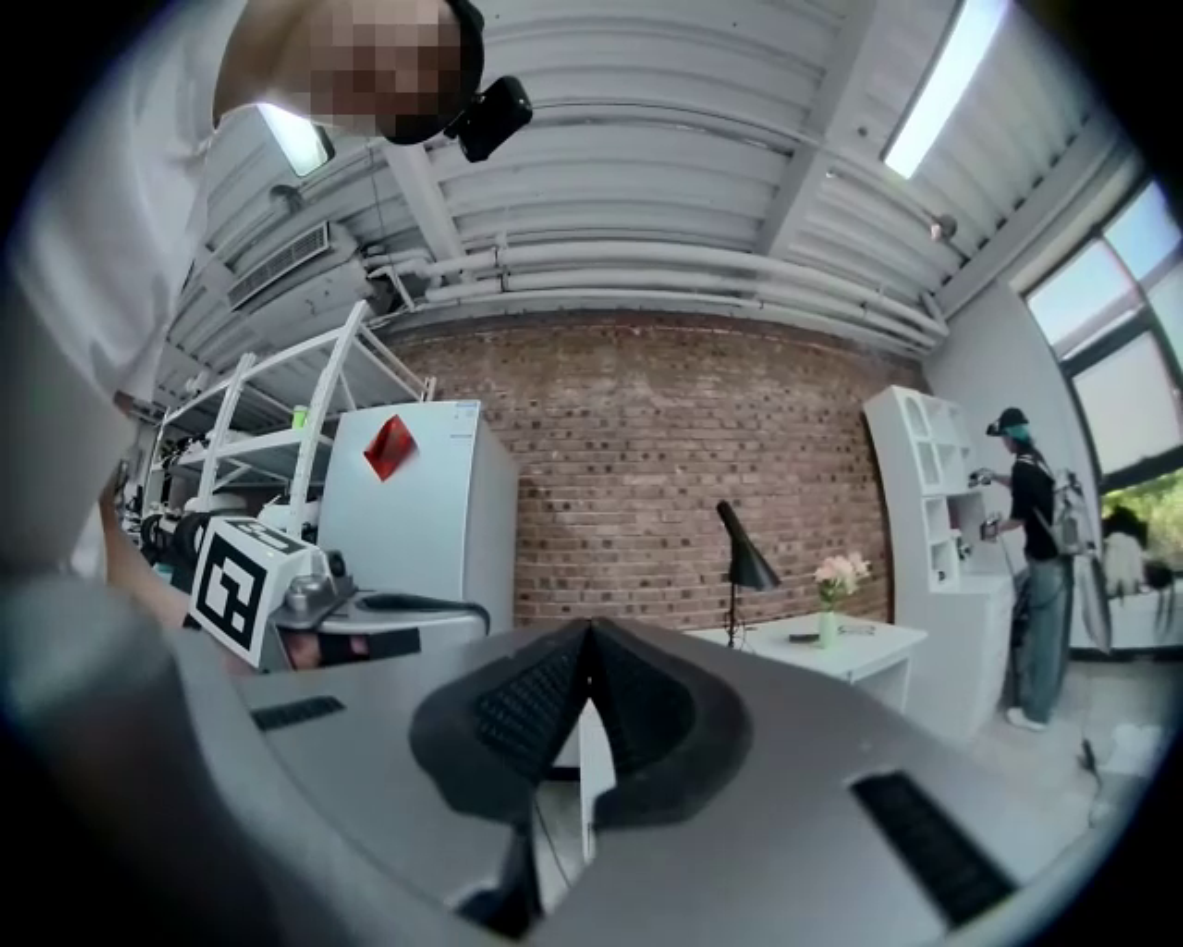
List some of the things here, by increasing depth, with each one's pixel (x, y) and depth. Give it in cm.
white refrigerator: [442, 526]; 64.9 cm
black desk lamp: [747, 568]; 68.9 cm
flower vase: [829, 631]; 70.1 cm

